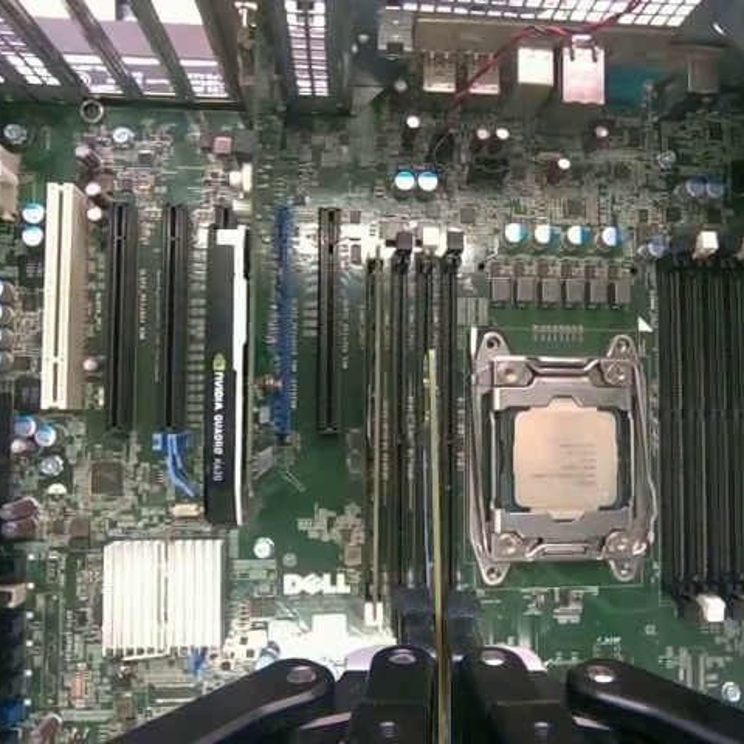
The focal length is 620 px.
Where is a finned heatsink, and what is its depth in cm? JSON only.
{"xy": [163, 592], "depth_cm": 23.2}
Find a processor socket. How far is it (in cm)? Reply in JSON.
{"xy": [561, 458], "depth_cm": 24.8}
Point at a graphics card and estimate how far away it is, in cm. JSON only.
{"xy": [225, 372], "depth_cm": 17.8}
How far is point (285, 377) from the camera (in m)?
0.244
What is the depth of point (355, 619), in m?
0.247
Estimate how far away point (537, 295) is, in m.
0.258
